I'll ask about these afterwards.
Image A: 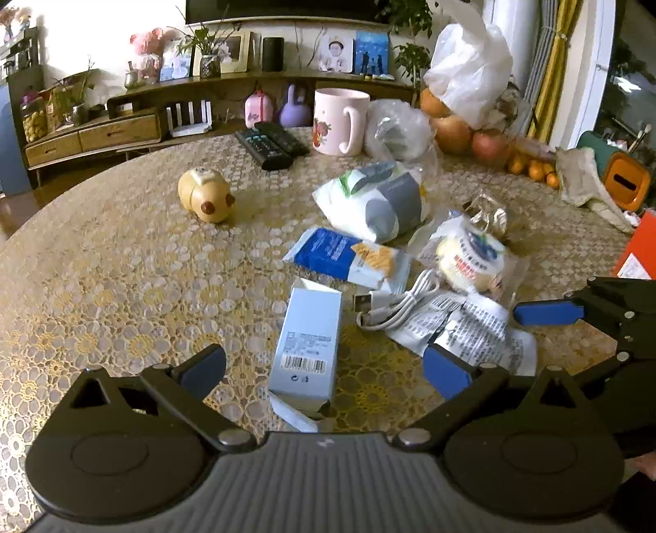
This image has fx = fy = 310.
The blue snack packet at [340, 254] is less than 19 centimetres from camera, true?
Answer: No
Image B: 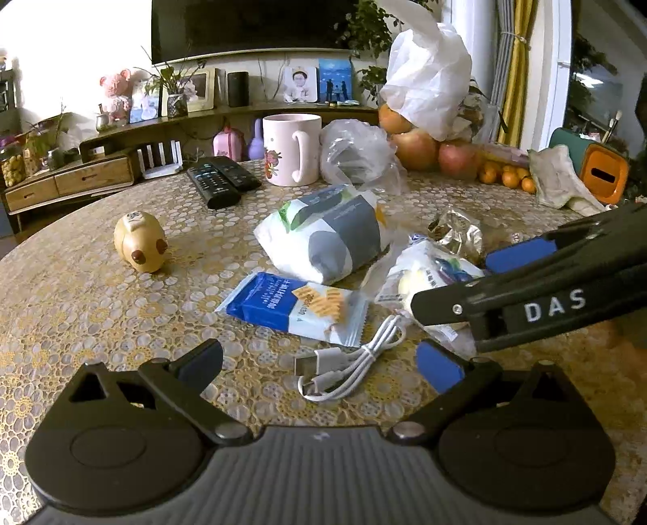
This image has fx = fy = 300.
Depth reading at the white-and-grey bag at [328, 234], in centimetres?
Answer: 22.5 centimetres
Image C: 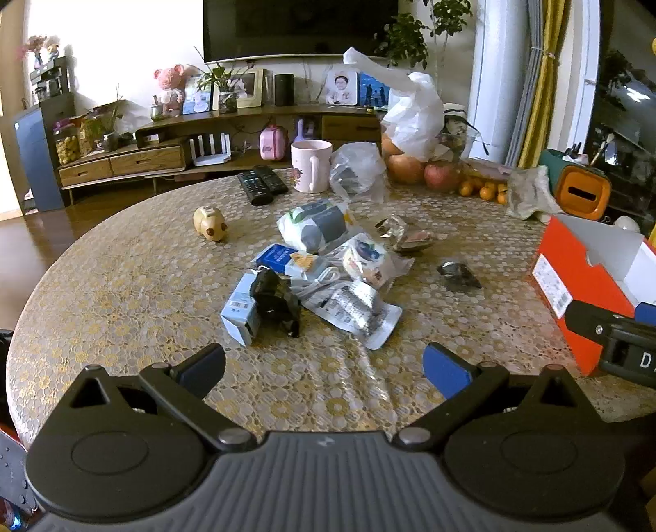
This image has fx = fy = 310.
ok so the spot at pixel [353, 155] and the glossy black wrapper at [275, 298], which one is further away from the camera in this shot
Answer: The spot at pixel [353, 155]
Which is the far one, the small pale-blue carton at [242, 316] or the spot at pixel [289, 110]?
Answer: The spot at pixel [289, 110]
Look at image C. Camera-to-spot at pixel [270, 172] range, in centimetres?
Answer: 66.0 centimetres
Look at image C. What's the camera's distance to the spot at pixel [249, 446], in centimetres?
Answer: 5.6 centimetres
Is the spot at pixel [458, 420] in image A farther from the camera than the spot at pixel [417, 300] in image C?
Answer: No
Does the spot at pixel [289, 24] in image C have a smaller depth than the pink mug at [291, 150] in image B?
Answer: No
